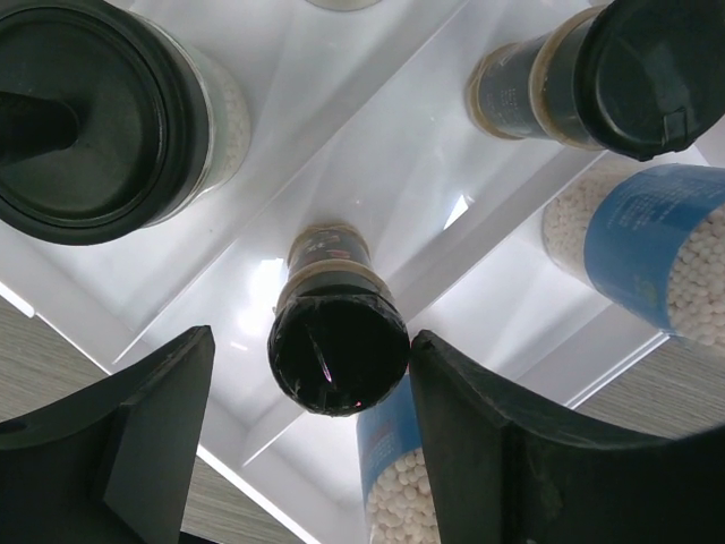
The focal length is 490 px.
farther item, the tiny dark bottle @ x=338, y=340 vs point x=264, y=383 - Point x=264, y=383.
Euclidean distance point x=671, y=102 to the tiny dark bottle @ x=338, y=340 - 101 mm.
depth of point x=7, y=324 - 241 mm.
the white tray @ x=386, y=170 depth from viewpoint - 232 mm.
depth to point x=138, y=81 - 112 mm.
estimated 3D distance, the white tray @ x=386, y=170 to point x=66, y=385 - 207 mm.
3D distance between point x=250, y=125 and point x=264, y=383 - 133 mm.
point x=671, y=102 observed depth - 128 mm.
